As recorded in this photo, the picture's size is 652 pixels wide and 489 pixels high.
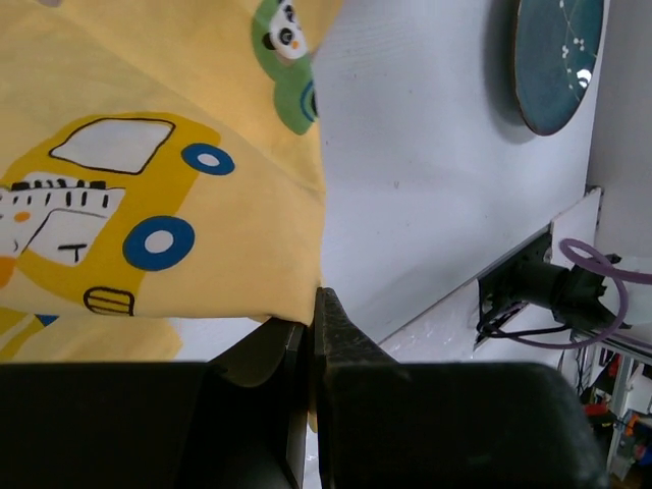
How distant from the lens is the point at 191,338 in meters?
0.276

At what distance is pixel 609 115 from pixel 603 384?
0.916 m

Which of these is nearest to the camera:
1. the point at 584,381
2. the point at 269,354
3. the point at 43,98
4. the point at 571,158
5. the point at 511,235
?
the point at 269,354

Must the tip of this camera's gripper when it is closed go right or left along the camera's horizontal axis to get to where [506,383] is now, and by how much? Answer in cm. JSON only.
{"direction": "right", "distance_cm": 2.1}

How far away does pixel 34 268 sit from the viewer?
0.130m

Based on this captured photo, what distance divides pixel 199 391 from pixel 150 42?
21.5 cm

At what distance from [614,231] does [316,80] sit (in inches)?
27.43

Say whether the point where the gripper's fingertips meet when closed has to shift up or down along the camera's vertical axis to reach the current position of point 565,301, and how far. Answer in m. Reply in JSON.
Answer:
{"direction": "down", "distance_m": 0.047}

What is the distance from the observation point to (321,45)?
28.4 centimetres

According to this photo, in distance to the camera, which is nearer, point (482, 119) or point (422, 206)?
point (422, 206)

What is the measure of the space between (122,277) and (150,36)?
138 mm

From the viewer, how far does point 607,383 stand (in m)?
1.215

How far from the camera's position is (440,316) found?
479 millimetres

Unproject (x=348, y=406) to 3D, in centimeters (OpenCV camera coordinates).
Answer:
(0.2, 1.3, 3.3)

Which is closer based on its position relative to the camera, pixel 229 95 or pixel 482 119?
pixel 229 95

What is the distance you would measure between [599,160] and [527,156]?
10.89 inches

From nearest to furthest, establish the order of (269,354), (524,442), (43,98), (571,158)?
(524,442) < (269,354) < (43,98) < (571,158)

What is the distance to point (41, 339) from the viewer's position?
19.4 centimetres

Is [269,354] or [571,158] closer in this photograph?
[269,354]

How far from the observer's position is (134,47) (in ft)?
0.641

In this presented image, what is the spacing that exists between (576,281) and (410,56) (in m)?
0.345

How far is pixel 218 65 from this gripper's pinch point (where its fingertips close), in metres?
0.147

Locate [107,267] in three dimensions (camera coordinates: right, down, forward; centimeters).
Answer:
(-7.2, 0.6, 12.9)

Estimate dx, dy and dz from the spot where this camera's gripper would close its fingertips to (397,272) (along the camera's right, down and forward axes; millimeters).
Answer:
(77, 7, 260)

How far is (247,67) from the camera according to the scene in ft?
0.740

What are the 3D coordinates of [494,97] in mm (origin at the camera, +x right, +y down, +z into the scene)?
(185, -171, 442)

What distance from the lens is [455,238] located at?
0.465 meters
